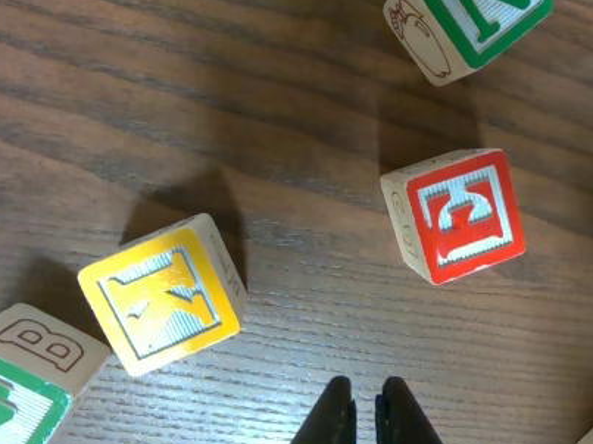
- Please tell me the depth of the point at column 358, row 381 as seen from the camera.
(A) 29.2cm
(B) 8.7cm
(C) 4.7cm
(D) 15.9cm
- (D)
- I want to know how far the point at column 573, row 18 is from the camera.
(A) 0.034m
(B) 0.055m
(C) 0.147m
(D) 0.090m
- (C)
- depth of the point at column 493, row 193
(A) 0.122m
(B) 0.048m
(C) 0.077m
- (A)
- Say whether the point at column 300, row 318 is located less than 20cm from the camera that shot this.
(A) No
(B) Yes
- (B)
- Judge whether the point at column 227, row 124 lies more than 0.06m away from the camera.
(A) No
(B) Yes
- (B)
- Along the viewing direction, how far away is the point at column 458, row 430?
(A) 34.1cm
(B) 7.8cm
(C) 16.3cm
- (C)
